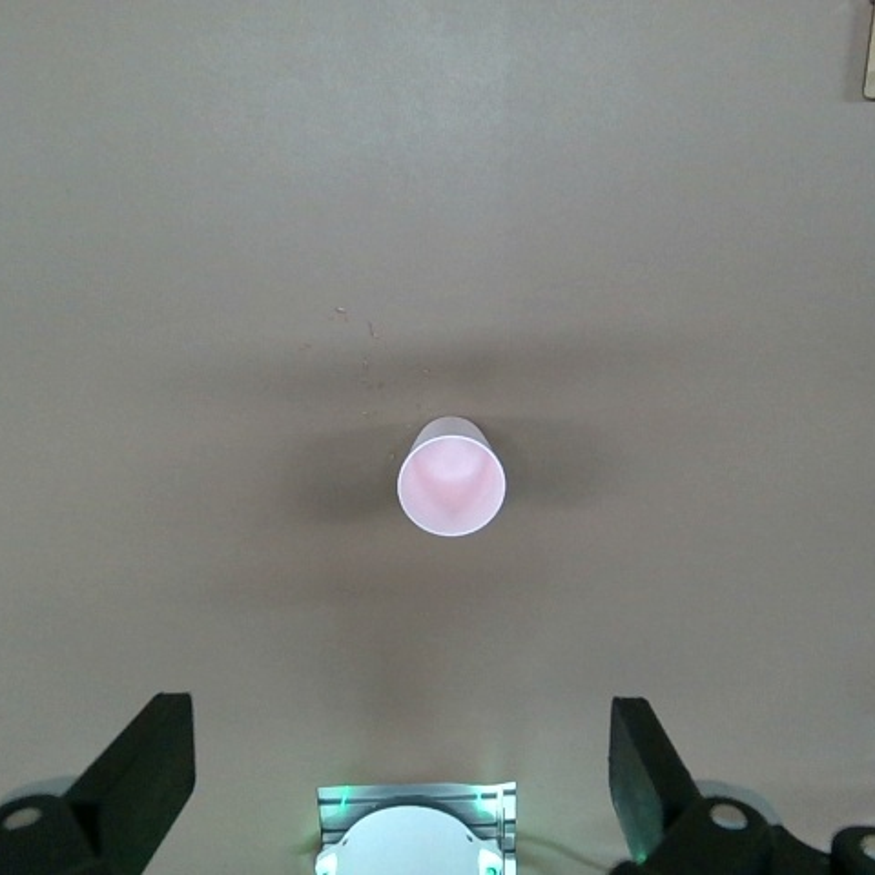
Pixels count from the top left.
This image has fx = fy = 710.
| gripper lateral delta to the pink cup | Right: 1.0cm |
| the pink cup depth from viewpoint | 54.6cm |
